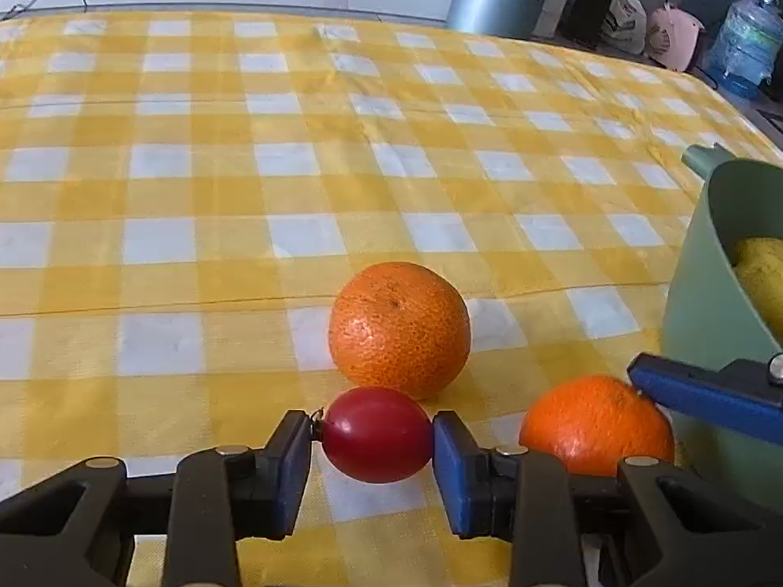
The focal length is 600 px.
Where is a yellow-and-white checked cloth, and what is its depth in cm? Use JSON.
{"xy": [135, 199], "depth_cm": 24.9}
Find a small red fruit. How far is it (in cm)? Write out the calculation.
Pixel: (379, 443)
Edge pixels: (376, 387), (376, 483)
Apparent size = 483 − 387 = 96 px
Physical size ≈ 2.4 cm
Depth = focal length × physical size / apparent size = 600 × 2.4 / 96 = 15.0 cm
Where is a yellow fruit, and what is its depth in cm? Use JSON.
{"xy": [777, 287], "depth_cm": 21.7}
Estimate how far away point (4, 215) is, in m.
0.225
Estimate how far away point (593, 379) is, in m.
0.165
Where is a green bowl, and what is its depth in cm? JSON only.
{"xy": [711, 309], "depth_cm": 17.4}
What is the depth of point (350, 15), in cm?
159.0
